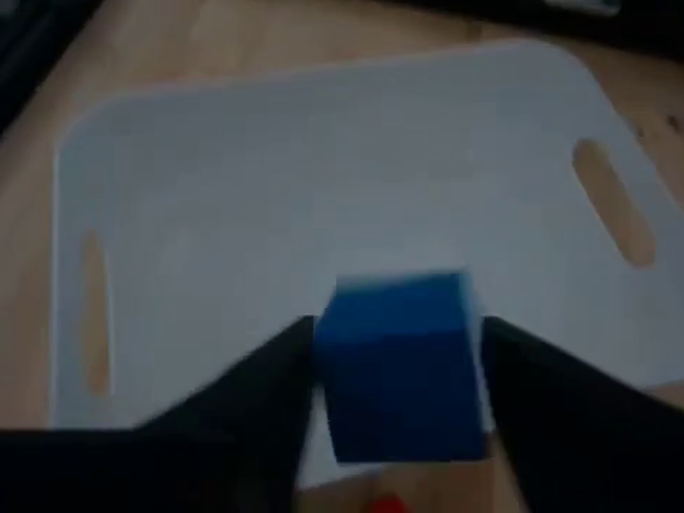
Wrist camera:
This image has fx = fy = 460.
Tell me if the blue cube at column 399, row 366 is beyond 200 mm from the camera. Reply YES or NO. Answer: NO.
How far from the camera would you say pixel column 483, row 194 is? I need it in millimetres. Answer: It's 239 mm away.
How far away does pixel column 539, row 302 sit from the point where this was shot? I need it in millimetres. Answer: Estimated at 212 mm.
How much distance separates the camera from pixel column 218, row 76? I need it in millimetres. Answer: Its depth is about 273 mm.
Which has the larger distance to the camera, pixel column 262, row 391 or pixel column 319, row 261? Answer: Farther: pixel column 319, row 261
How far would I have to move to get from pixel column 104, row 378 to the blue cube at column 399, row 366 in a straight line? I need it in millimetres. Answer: roughly 153 mm
